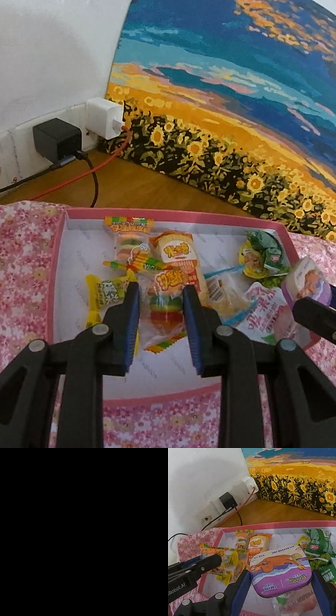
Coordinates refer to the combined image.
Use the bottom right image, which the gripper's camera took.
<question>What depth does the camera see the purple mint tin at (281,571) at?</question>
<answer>Around 106 millimetres.</answer>
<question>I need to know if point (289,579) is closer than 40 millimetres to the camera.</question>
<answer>No.</answer>
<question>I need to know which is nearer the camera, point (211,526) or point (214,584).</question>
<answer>Point (214,584).</answer>
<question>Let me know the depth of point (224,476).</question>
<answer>Around 379 millimetres.</answer>
